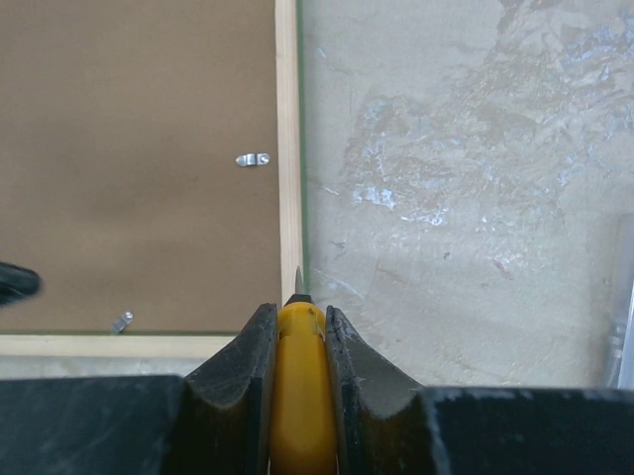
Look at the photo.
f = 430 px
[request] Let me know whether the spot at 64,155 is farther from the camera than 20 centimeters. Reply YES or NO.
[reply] YES
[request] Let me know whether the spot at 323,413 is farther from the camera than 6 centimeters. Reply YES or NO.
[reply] YES
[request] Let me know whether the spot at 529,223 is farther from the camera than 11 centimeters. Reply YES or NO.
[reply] YES
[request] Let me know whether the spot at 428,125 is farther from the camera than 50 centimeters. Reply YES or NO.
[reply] NO
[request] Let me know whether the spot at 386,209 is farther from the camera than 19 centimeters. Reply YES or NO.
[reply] YES
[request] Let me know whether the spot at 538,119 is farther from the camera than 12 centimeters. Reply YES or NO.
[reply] YES
